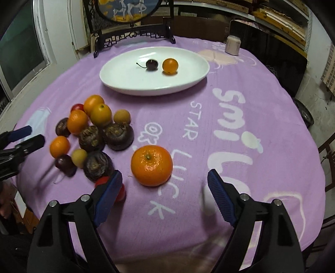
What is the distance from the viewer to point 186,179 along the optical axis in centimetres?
14.2

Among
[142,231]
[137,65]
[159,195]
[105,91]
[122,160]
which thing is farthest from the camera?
[137,65]

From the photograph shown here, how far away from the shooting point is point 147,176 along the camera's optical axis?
120 millimetres

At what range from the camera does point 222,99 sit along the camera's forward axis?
22.6 centimetres

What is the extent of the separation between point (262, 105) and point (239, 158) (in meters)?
0.162

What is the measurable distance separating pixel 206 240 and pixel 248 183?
0.086 meters

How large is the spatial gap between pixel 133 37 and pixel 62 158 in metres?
0.631

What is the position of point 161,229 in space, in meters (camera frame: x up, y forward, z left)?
(-0.093, 0.106, 0.005)

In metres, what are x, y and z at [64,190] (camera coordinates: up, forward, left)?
(-0.072, 0.124, 0.137)

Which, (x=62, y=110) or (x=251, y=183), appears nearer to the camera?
(x=251, y=183)

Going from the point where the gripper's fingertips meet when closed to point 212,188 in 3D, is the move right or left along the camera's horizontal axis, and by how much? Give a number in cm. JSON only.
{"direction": "right", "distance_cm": 4.0}

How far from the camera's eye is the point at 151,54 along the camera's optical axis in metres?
0.334

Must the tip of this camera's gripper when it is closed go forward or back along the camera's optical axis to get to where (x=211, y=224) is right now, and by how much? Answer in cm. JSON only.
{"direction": "back", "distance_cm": 2.3}

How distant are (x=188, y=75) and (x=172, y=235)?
295 mm

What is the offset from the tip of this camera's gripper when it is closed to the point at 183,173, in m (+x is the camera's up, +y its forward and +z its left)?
(-0.005, 0.018, -0.020)

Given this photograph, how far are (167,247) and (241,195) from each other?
8.7 cm

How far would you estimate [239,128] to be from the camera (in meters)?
0.183

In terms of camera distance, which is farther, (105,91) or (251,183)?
(105,91)

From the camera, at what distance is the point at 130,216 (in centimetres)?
11.5

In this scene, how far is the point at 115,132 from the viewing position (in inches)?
6.15

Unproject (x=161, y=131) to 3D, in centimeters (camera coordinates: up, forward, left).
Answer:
(0.7, 18.4, 0.6)

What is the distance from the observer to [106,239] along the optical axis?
9.5cm

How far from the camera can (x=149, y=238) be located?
9.9cm

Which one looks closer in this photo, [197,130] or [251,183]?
[251,183]

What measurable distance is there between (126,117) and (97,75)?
21.0 centimetres

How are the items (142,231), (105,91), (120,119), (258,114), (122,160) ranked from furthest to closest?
(105,91) → (258,114) → (120,119) → (122,160) → (142,231)

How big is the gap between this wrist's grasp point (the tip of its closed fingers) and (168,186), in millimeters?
21
